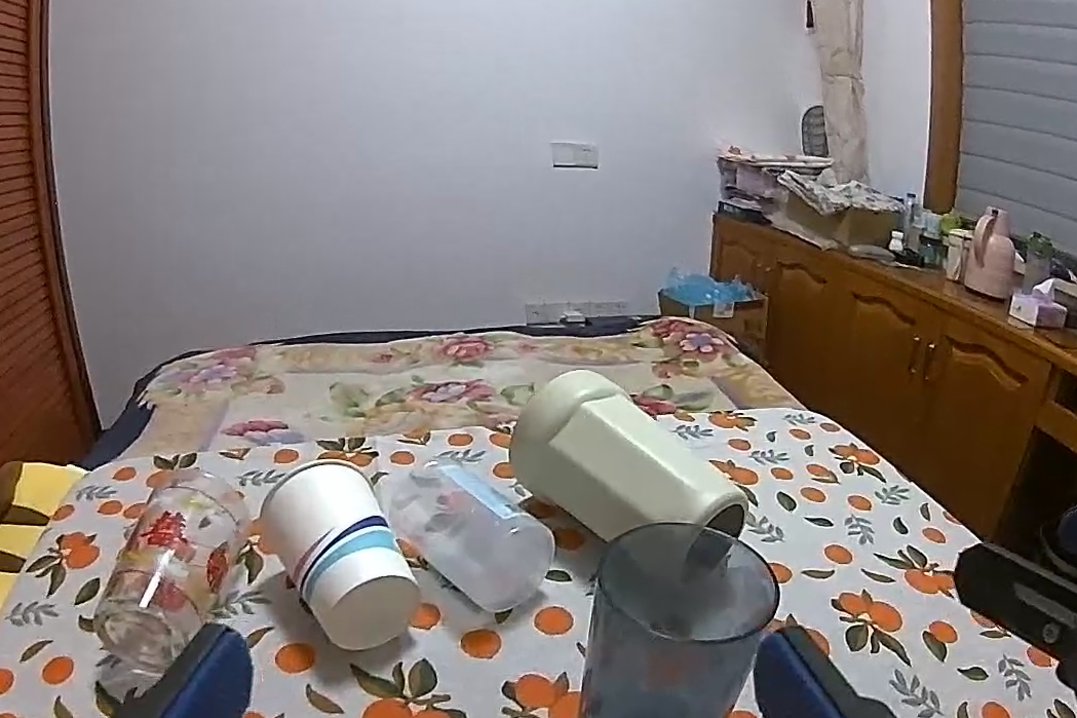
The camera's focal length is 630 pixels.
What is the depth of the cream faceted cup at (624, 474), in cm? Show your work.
True span ≈ 7.4 cm
Edge pixels: (583, 524), (664, 428)
Apparent span = √((664 - 583)² + (524 - 428)²) = 126 px
Depth = focal length × true span / apparent span = 630 × 7.4 / 126 = 37.0 cm
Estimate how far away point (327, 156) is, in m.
1.945
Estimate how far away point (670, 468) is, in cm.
33.4
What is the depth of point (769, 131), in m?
2.212
